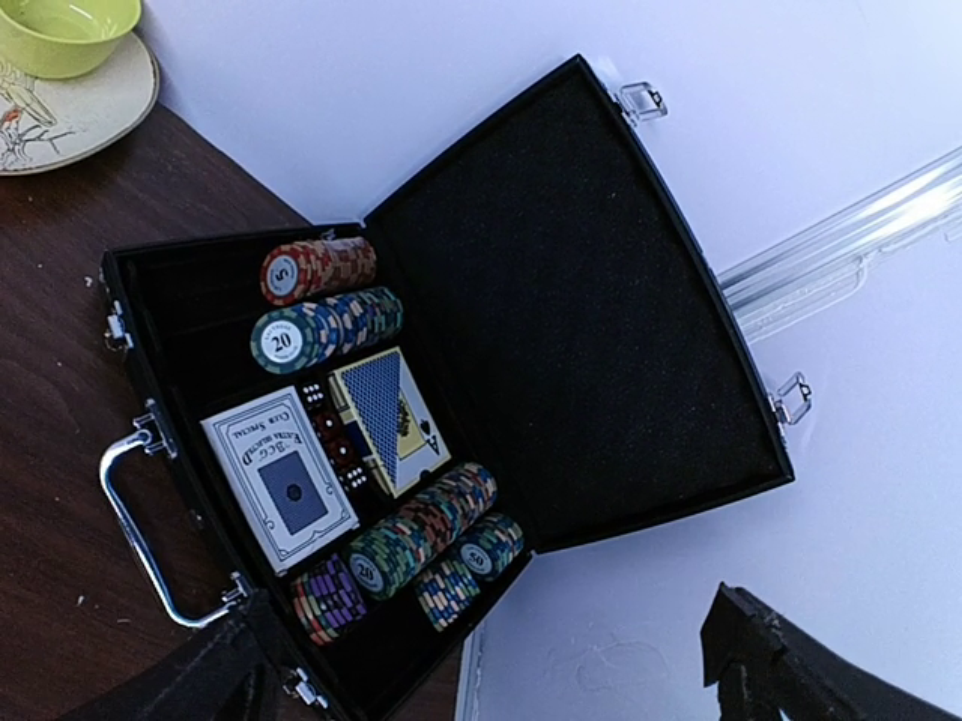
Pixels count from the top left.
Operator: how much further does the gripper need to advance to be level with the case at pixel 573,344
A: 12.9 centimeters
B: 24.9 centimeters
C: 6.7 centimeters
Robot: B: 24.9 centimeters
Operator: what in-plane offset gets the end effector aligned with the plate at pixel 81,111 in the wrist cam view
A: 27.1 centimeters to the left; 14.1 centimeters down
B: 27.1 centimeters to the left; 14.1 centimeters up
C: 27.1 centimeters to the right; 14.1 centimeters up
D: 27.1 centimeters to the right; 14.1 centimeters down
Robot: B: 27.1 centimeters to the left; 14.1 centimeters up
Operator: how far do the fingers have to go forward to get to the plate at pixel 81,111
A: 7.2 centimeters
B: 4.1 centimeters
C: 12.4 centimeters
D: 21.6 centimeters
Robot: D: 21.6 centimeters
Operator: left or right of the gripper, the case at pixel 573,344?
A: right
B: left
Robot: A: right
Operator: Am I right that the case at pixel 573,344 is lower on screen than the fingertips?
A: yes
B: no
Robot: B: no
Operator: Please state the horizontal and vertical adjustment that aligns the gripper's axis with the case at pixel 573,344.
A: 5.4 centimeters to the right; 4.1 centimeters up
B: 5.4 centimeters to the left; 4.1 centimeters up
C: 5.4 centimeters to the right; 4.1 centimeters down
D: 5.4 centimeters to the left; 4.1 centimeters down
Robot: C: 5.4 centimeters to the right; 4.1 centimeters down
